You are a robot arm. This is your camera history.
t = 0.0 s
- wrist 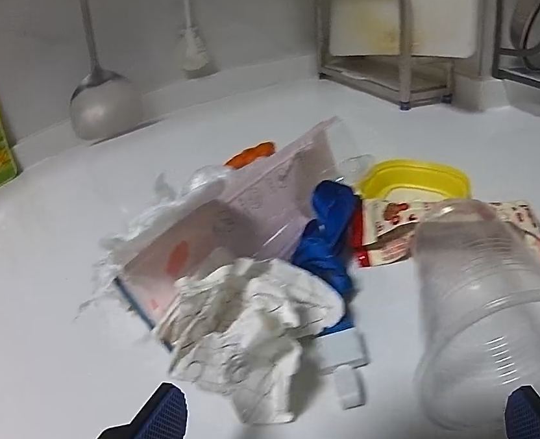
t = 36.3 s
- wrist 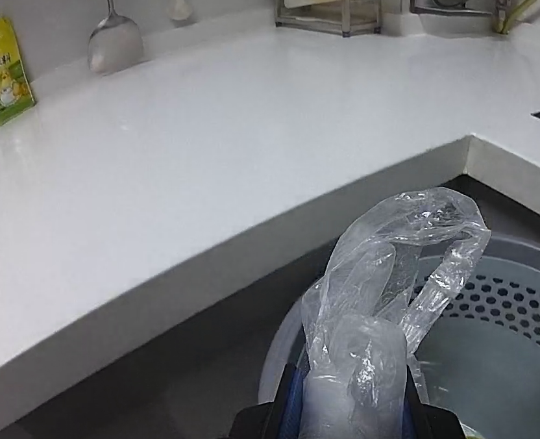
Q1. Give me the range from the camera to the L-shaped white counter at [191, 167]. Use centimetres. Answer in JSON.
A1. {"value_cm": 26.9}

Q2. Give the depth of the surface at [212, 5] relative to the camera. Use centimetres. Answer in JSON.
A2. {"value_cm": 68.3}

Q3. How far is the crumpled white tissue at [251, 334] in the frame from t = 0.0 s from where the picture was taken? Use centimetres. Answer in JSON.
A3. {"value_cm": 14.2}

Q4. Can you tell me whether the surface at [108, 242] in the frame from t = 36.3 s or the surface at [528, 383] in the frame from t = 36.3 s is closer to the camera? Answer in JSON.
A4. {"value": "surface at [108, 242] in the frame from t = 36.3 s"}

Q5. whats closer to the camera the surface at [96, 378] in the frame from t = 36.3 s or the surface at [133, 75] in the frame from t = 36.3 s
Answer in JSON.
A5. {"value": "surface at [96, 378] in the frame from t = 36.3 s"}

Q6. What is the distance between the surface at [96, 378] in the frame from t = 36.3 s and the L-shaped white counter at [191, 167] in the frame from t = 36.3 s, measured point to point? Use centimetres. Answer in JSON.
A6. {"value_cm": 14.8}

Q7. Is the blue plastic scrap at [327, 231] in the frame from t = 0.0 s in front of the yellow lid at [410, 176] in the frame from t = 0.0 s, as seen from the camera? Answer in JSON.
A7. {"value": true}

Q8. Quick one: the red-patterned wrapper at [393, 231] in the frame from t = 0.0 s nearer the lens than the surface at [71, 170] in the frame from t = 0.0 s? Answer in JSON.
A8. {"value": true}

